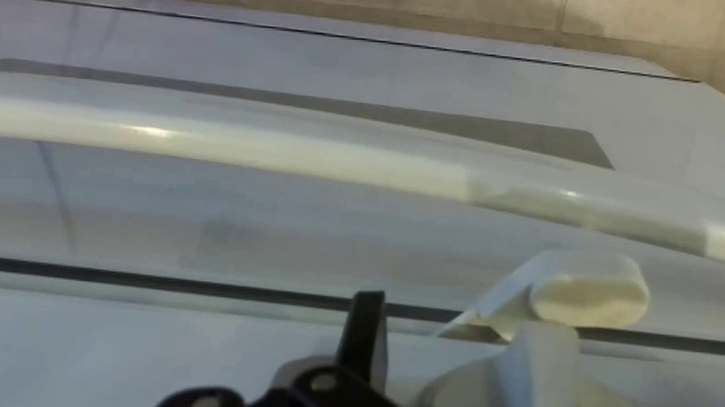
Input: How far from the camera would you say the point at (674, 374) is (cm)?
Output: 18 cm
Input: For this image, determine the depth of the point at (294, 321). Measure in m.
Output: 0.20 m
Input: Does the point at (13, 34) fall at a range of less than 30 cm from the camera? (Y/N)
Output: N
